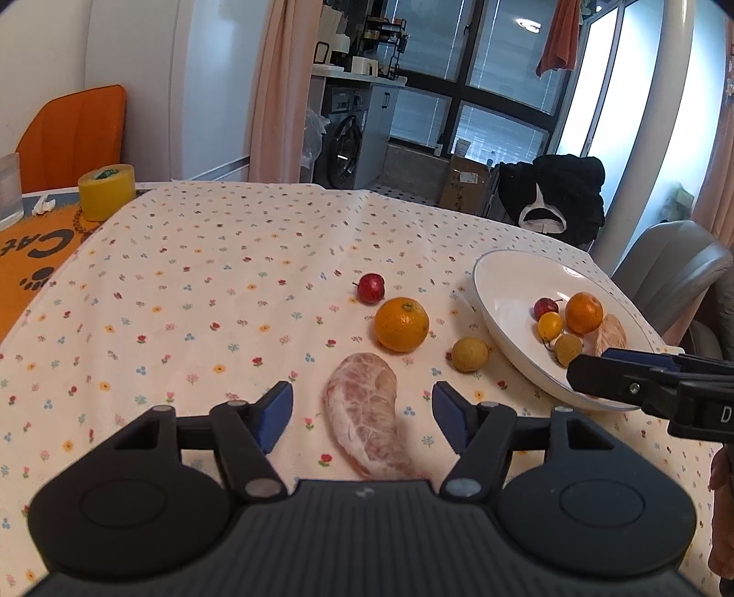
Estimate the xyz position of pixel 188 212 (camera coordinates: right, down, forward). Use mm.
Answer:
(-203, -110, 350)

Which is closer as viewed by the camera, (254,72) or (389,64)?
(254,72)

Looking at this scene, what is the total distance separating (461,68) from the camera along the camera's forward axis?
6.966 ft

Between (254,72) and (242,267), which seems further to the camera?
(254,72)

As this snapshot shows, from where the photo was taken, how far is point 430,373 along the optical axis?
0.233 m

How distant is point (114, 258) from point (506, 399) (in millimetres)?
337

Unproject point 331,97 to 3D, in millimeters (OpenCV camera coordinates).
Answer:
(-151, -988, 1386)

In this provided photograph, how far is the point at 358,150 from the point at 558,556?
2.168 m

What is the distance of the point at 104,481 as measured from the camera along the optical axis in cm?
4.9

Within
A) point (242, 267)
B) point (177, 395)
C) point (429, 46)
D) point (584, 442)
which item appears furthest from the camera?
point (429, 46)

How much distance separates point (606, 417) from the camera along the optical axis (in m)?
0.220

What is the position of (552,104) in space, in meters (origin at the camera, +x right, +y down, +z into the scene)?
(1.473, -1.582, 2.010)

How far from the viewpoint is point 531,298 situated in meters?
0.321

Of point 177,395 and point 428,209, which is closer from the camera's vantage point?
point 177,395

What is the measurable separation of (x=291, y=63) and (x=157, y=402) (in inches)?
45.62

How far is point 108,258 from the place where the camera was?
23.6 centimetres

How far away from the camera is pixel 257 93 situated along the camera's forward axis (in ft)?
3.018

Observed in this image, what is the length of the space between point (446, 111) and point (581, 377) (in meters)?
2.826

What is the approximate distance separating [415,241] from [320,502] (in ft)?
1.112

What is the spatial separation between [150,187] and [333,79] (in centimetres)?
132.7

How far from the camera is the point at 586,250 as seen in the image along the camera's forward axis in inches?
45.71

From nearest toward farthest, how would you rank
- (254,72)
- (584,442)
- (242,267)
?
(584,442)
(242,267)
(254,72)

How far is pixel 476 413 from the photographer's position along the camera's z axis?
102mm
